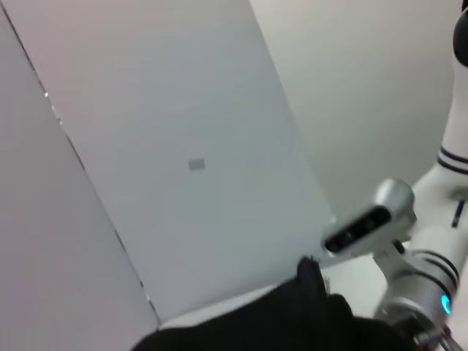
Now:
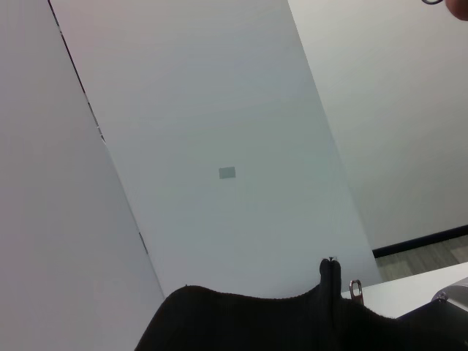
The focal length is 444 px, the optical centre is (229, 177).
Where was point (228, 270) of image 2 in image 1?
[205, 257]
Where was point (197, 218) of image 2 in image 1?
[170, 210]
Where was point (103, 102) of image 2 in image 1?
[65, 102]
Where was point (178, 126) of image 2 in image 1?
[143, 122]
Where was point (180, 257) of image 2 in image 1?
[157, 249]
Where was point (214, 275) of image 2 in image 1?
[191, 263]
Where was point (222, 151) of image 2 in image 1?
[190, 144]
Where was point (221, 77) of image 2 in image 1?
[183, 71]
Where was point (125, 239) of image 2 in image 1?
[100, 238]
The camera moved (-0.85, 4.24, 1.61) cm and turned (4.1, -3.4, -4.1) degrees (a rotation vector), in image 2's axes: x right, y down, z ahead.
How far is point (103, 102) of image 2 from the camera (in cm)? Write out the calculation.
Match in image 1: (65, 102)
Lens distortion: small
With the camera's turn undone = (65, 102) rotated by (-4.1, 3.4, 4.1) degrees = (100, 125)
Shift in y = 125 − 102 = 23 px
Pixels from centre = 125 − 177 = -52 px
Depth = (focal length × move down − pixels from centre × move ahead) / shift = (444 × 4.24 − (-52) × 1.61) / 23 = (1882.56 − (-83.72)) / 23 = 1966.28 / 23 = 85.5 cm
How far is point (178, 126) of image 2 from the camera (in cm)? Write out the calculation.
Match in image 1: (143, 122)
Lens distortion: small
With the camera's turn undone = (143, 122) rotated by (-4.1, 3.4, 4.1) degrees = (173, 149)
Shift in y = 149 − 126 = 23 px
Pixels from centre = 149 − 177 = -28 px
Depth = (focal length × move down − pixels from centre × move ahead) / shift = (444 × 4.24 − (-28) × 1.61) / 23 = (1882.56 − (-45.08)) / 23 = 1927.64 / 23 = 83.8 cm
